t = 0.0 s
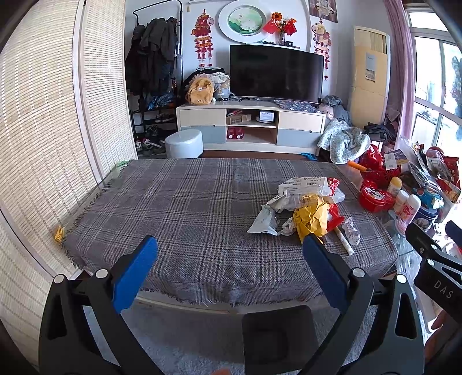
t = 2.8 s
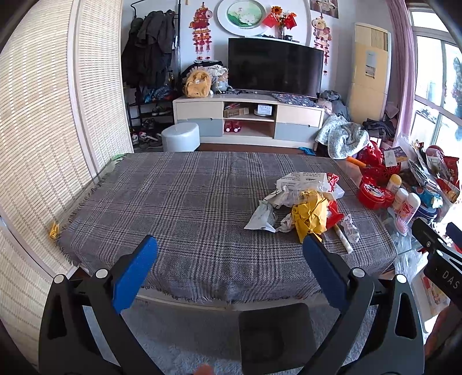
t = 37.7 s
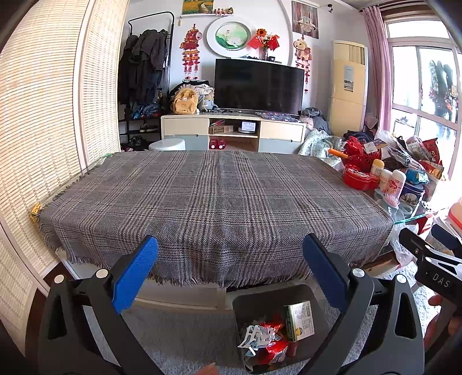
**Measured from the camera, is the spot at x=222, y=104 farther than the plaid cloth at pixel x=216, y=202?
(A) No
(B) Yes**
B

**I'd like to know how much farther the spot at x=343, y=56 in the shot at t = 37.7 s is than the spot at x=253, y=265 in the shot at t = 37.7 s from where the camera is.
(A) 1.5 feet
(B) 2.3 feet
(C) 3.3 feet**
C

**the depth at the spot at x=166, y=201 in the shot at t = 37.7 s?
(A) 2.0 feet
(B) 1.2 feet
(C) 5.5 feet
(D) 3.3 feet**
B

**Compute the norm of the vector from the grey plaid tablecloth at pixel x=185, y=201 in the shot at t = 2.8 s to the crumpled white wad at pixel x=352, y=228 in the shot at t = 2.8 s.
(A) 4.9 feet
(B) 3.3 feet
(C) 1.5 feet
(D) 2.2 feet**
C

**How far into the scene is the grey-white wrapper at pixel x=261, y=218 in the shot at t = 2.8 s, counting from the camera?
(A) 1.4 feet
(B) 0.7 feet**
A

